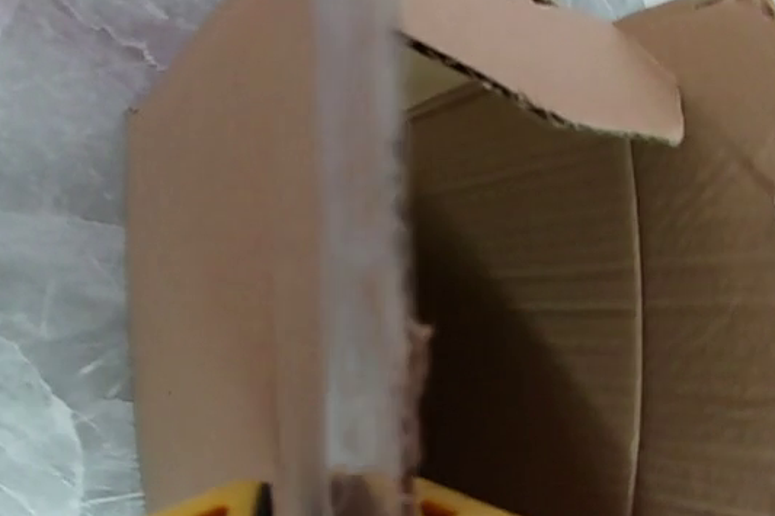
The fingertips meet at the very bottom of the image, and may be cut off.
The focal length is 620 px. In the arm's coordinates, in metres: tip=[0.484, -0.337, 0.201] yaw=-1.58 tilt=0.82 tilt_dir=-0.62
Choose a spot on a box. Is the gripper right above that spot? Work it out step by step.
Box: at (615, 253)
Spot straight below the gripper: (105, 367)
Offset right in the picture ≈ 0.133 m
Offset up in the picture ≈ 0.046 m
Picture right, in the arm's axes = (cos(yaw), sin(yaw)) = (cos(-1.58), sin(-1.58)) = (-0.009, -1.000)
Picture up, in the arm's axes = (-sin(yaw), cos(yaw)) = (1.000, -0.009)
Move = offset right × picture right + offset up × picture up = 0.133 × (-0.009, -1.000) + 0.046 × (1.000, -0.009) = (0.045, -0.133) m
New position = tip + move = (0.484, -0.337) + (0.045, -0.133) = (0.529, -0.470) m
Distance to move = √(0.045² + (-0.133)²) = 0.140 m
Lined up (within 0.02 m)? 0.140 ≥ 0.02, so no
